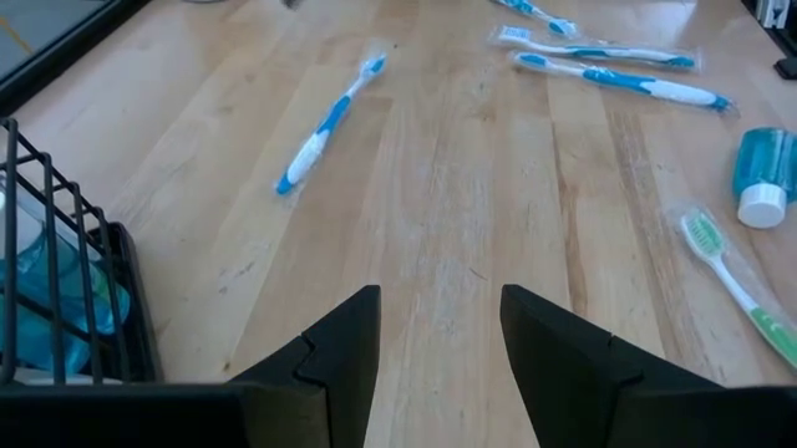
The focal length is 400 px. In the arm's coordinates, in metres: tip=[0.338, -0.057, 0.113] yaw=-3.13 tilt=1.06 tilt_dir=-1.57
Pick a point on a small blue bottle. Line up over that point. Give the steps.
Small blue bottle: at (765, 173)
Spot straight below the gripper: (421, 421)
Gap right in the picture ≈ 0.234 m
Gap up in the picture ≈ 0.145 m
Picture right, in the arm's axes = (cos(yaw), sin(yaw)) = (cos(-3.13), sin(-3.13)) = (-1.000, -0.012)
Picture up, in the arm's axes = (-sin(yaw), cos(yaw)) = (0.012, -1.000)
Move = gap right × picture right + gap up × picture up = 0.234 × (-1.000, -0.012) + 0.145 × (0.012, -1.000) = (-0.232, -0.148) m
New position = tip + move = (0.338, -0.057) + (-0.232, -0.148) = (0.106, -0.205) m
Length of the move = √((-0.232)² + (-0.148)²) = 0.275 m
Lined up to begin with (within 0.02 m)? 0.275 ≥ 0.02, so no
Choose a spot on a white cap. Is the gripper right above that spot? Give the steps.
White cap: at (762, 200)
Spot straight below the gripper: (421, 421)
Gap right in the picture ≈ 0.219 m
Gap up in the picture ≈ 0.121 m
Picture right, in the arm's axes = (cos(yaw), sin(yaw)) = (cos(-3.13), sin(-3.13)) = (-1.000, -0.012)
Picture up, in the arm's axes = (-sin(yaw), cos(yaw)) = (0.012, -1.000)
Move = gap right × picture right + gap up × picture up = 0.219 × (-1.000, -0.012) + 0.121 × (0.012, -1.000) = (-0.218, -0.124) m
New position = tip + move = (0.338, -0.057) + (-0.218, -0.124) = (0.120, -0.181) m
Length of the move = √((-0.218)² + (-0.124)²) = 0.251 m
Lined up (within 0.02 m)? 0.251 ≥ 0.02, so no
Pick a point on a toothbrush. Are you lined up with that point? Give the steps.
Toothbrush: at (371, 67)
Spot straight below the gripper: (421, 421)
Gap right in the picture ≈ -0.039 m
Gap up in the picture ≈ 0.315 m
Picture right, in the arm's axes = (cos(yaw), sin(yaw)) = (cos(-3.13), sin(-3.13)) = (-1.000, -0.012)
Picture up, in the arm's axes = (-sin(yaw), cos(yaw)) = (0.012, -1.000)
Move = gap right × picture right + gap up × picture up = -0.039 × (-1.000, -0.012) + 0.315 × (0.012, -1.000) = (0.043, -0.315) m
New position = tip + move = (0.338, -0.057) + (0.043, -0.315) = (0.381, -0.372) m
Length of the move = √(0.043² + (-0.315)²) = 0.318 m
Lined up (within 0.02 m)? 0.318 ≥ 0.02, so no
